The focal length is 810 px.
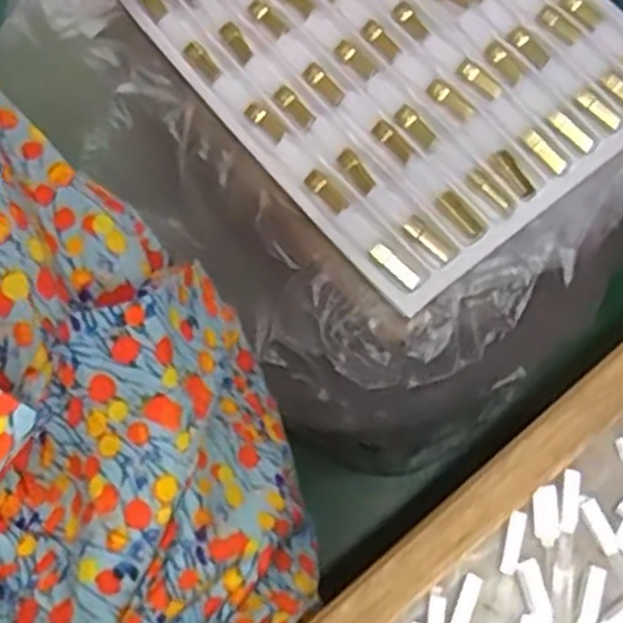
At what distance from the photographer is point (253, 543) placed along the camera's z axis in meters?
0.436

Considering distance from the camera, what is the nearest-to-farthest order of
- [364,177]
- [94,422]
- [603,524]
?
[603,524] → [94,422] → [364,177]

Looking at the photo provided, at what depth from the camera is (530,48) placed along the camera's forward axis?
0.650m

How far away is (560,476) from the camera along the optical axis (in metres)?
0.360

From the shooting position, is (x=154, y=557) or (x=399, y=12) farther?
(x=399, y=12)

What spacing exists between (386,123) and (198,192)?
166 millimetres

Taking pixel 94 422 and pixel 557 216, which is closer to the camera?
pixel 94 422

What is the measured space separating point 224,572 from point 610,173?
16.17 inches

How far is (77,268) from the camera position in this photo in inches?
16.64

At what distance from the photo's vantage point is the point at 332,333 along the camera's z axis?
597mm

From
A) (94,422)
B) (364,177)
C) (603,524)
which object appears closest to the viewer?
(603,524)

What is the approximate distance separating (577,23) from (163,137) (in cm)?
36.7

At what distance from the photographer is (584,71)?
64.6 centimetres

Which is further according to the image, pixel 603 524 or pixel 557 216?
pixel 557 216

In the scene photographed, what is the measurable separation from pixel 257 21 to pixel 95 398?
0.382 m

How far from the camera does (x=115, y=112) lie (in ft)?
2.145

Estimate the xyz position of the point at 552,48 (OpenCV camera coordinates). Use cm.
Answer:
(19.9, -21.8, 65.2)

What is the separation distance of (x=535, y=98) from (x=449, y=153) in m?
0.090

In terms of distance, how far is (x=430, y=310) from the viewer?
59.9cm

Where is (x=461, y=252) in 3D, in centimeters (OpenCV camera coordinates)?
(11.0, -4.4, 59.1)

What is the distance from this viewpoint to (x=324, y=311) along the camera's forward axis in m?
0.601

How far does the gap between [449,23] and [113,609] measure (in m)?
0.502

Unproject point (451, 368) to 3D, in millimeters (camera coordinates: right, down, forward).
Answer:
(99, 39, 578)
